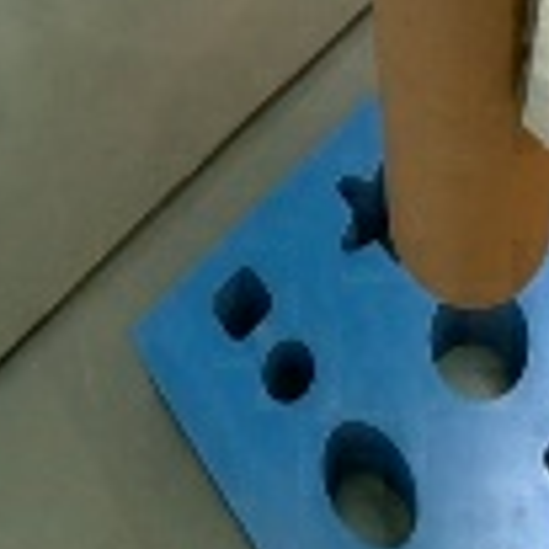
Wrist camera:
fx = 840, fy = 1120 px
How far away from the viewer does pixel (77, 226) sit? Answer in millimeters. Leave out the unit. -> 438
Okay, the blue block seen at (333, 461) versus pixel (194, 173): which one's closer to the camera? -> blue block seen at (333, 461)
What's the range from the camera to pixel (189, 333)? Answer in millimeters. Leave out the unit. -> 377
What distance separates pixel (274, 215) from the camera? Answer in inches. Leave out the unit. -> 15.4
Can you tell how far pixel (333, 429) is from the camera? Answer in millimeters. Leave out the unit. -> 351
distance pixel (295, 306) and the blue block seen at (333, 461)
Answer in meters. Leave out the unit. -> 0.052
